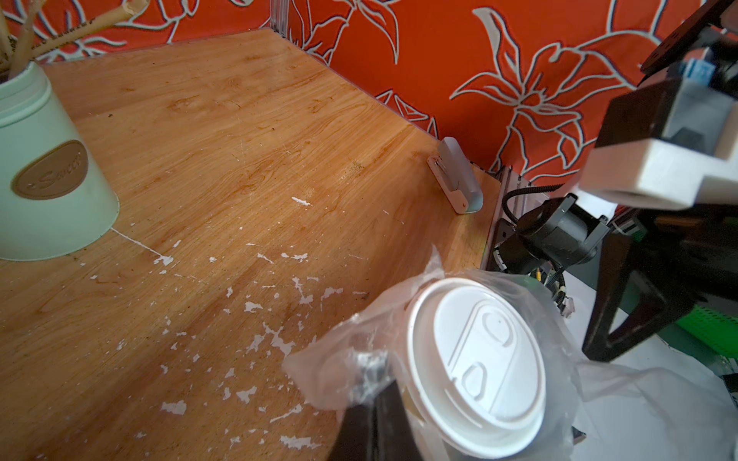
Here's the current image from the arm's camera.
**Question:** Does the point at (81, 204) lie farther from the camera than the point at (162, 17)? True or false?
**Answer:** false

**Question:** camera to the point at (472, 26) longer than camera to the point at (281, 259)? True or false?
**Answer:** true

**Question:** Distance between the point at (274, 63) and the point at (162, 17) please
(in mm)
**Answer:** About 201 millimeters apart.

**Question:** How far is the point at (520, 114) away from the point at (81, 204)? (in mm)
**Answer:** Roughly 752 millimeters in a straight line.

